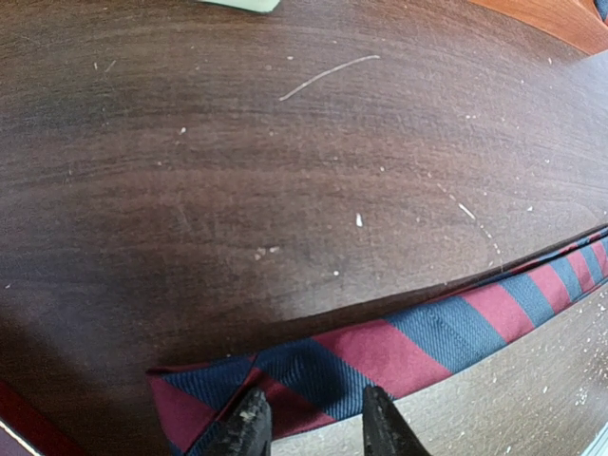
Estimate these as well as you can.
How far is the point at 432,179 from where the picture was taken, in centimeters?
~13.4 centimeters.
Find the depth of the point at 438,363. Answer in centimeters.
~12.9 centimeters.
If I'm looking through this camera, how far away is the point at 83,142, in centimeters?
~8.5 centimeters.
